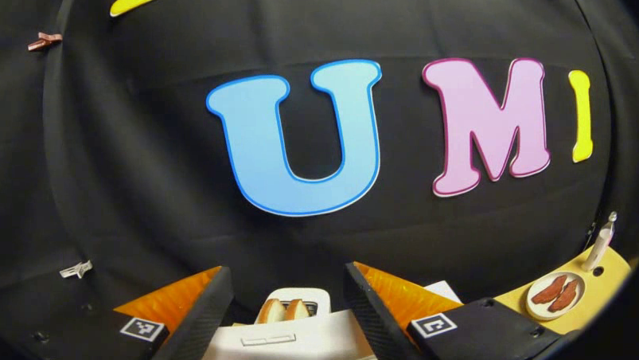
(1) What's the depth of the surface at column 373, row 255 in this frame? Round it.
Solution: 49 cm.
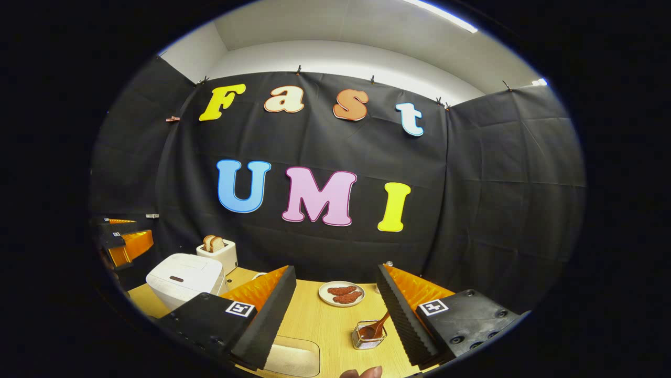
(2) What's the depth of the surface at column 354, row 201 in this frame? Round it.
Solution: 86 cm.
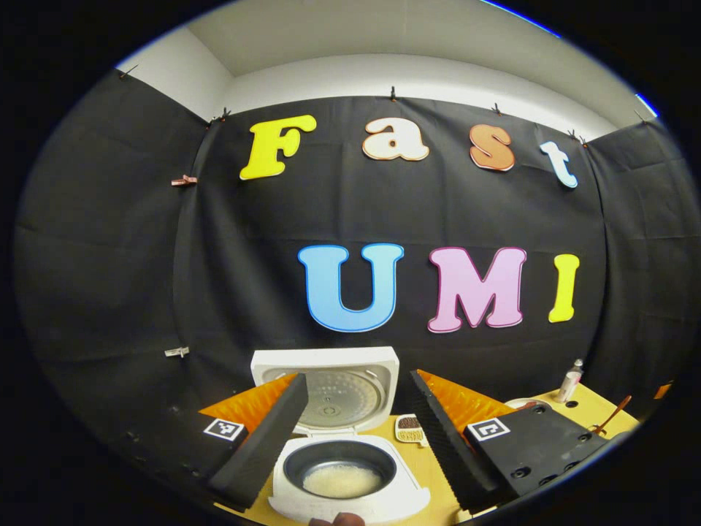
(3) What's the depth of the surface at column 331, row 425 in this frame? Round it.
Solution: 35 cm.
